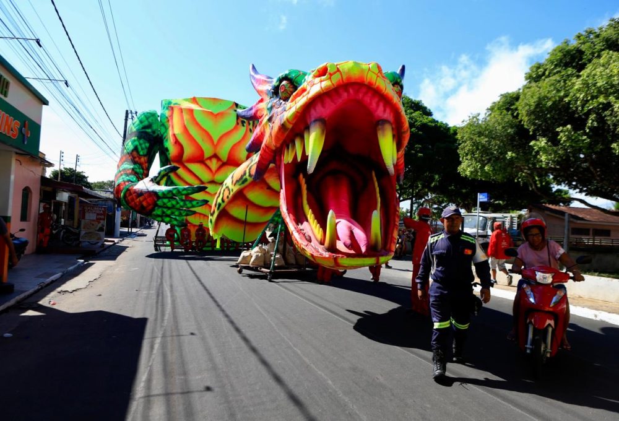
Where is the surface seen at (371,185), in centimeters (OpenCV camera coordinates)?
(78, -31, 468)

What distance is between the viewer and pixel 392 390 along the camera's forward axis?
2.77 meters

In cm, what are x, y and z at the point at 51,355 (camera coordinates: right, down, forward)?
(-228, 128, 330)

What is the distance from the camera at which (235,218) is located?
8883mm

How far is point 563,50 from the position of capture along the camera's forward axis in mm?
9711

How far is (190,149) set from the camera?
13.2 metres

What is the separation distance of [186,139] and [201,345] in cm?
1069

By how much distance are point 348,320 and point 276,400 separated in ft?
7.58

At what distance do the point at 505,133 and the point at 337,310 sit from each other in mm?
8539

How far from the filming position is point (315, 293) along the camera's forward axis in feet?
21.3

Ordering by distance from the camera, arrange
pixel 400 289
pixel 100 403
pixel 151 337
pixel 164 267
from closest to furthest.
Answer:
pixel 100 403 → pixel 151 337 → pixel 400 289 → pixel 164 267

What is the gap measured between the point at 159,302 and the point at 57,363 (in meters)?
2.31

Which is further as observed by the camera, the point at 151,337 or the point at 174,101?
the point at 174,101

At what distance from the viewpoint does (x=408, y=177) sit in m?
20.6

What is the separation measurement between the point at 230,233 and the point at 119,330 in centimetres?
518

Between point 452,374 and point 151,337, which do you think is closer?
point 452,374

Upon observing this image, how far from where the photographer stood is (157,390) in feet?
8.63

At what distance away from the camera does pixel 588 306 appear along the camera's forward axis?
613 centimetres

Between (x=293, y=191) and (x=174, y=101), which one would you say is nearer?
(x=293, y=191)

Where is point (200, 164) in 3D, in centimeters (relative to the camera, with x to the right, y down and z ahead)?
(-392, -166, 1347)

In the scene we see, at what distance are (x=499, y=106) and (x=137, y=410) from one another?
513 inches

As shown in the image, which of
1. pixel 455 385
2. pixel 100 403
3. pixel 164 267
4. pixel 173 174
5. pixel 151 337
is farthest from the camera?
pixel 173 174

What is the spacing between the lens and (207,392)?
103 inches
